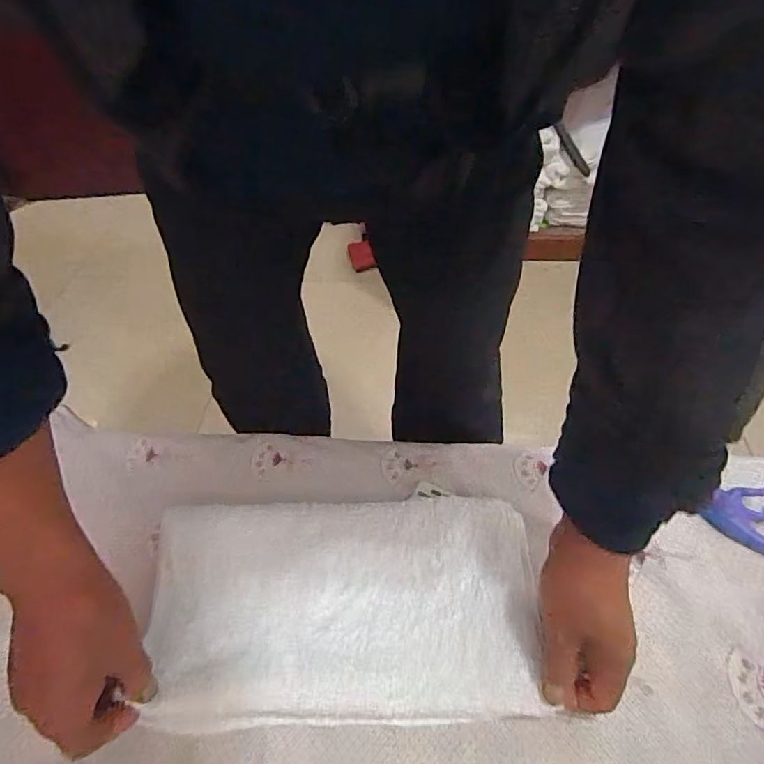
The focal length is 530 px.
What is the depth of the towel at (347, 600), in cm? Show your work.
Edges: (144, 638), (539, 621)
True span ≈ 34.7 cm
Span in the image = √((539 - 144)² + (638 - 621)²) = 395 px
Distance from the camera = focal length × true span / span in the image = 530 × 34.7 / 395 = 46.6 cm
